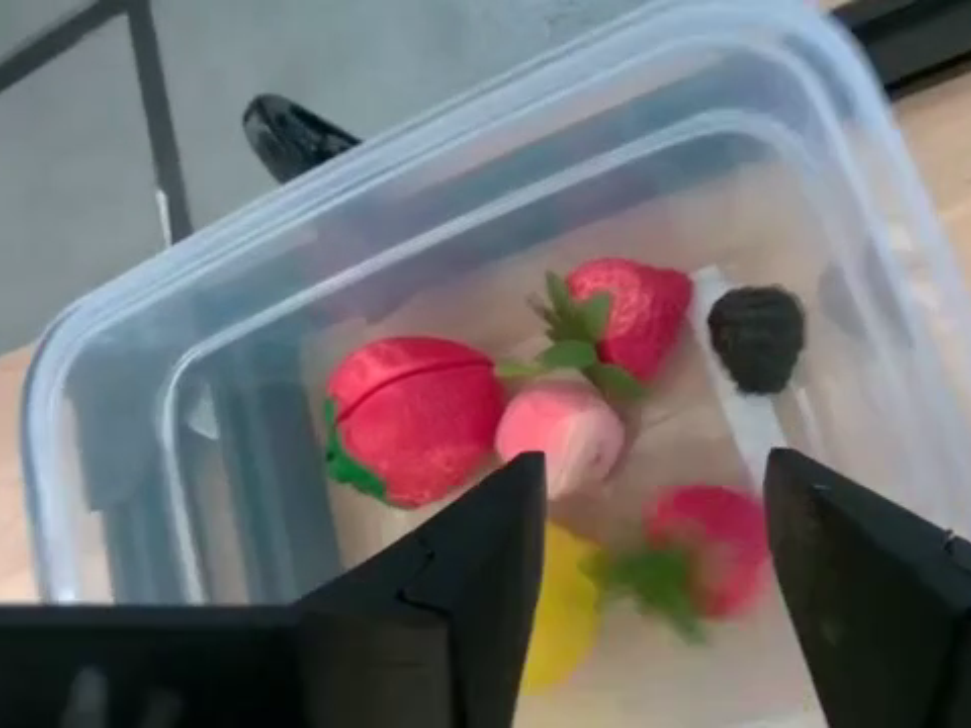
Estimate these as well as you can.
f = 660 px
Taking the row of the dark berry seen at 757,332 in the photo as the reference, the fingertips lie below it.
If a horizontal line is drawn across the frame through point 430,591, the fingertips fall above it.
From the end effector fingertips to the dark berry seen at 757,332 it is 7 cm.
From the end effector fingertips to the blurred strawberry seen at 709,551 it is 7 cm.
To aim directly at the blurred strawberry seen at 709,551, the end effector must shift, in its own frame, down.
